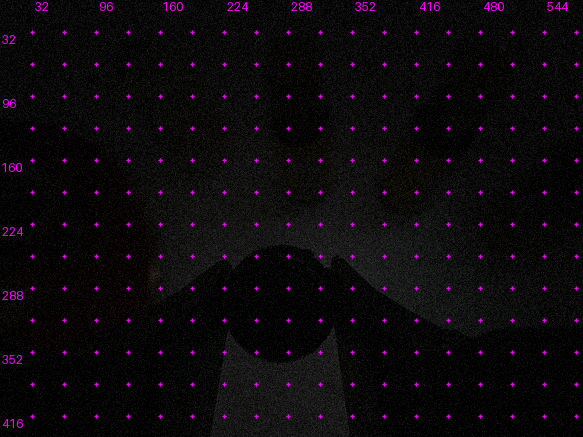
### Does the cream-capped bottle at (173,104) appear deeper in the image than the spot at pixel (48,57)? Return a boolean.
false

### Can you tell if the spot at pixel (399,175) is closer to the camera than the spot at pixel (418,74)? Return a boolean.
true

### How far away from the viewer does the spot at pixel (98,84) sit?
13.9 inches

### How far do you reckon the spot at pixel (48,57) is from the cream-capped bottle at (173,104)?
9.6 inches

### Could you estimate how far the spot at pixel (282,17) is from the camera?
14.0 inches

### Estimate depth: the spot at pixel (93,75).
14.0 inches

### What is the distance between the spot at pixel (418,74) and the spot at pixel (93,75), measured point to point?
12.5 inches

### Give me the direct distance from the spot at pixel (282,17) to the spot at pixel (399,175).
8.9 inches

